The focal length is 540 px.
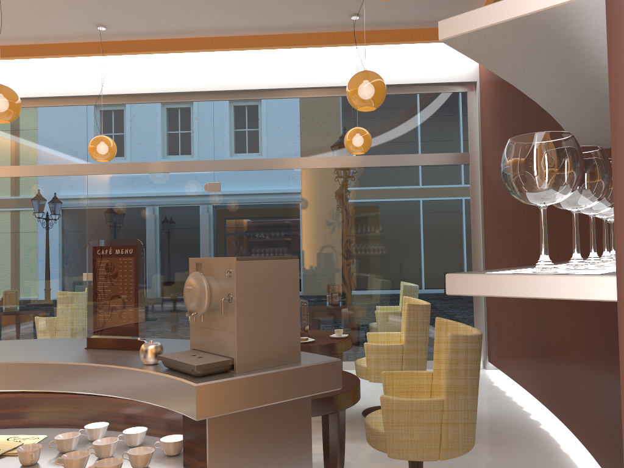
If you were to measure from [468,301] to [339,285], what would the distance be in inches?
62.8

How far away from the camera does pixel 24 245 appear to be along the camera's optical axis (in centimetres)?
691

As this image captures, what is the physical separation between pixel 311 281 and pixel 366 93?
3.29 m

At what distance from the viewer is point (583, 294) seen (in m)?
0.75

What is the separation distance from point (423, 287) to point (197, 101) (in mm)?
3673

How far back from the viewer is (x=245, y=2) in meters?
5.48

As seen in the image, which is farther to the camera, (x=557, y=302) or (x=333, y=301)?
(x=333, y=301)

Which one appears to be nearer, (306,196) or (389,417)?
(389,417)

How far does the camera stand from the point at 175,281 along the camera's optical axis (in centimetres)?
680

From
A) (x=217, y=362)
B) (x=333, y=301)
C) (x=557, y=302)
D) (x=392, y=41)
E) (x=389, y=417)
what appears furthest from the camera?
(x=333, y=301)

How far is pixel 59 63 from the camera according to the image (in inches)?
266

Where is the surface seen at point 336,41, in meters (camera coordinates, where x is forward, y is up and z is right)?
(6.26, 2.23, 0.28)

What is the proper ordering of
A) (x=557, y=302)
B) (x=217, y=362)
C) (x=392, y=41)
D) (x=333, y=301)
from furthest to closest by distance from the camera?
(x=333, y=301)
(x=392, y=41)
(x=557, y=302)
(x=217, y=362)

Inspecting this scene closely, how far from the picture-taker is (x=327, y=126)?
22.2 ft

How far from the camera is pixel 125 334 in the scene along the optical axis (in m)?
2.04

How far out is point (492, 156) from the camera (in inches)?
240

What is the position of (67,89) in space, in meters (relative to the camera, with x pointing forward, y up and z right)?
(6.86, 1.83, -3.11)

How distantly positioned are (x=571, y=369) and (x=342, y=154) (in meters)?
3.77

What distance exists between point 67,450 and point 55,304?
570cm

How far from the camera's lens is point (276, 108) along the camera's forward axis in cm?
681

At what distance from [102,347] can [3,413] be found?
1.37 feet

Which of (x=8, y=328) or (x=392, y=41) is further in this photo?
(x=8, y=328)

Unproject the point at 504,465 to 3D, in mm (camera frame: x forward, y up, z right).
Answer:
(3618, -1548, 1287)
